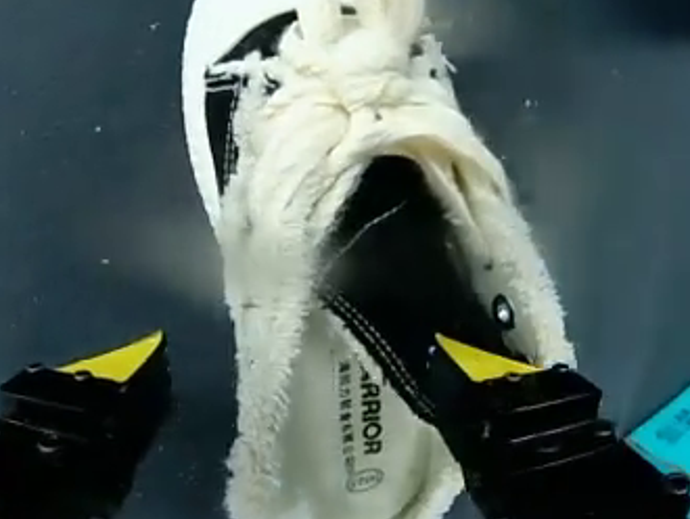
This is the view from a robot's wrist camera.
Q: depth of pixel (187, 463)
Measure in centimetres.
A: 18.2 centimetres.
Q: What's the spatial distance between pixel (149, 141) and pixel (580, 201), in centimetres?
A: 21.8 centimetres.
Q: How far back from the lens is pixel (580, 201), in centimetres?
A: 22.0 centimetres.
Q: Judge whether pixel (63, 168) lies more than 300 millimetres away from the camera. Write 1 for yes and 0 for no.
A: 0
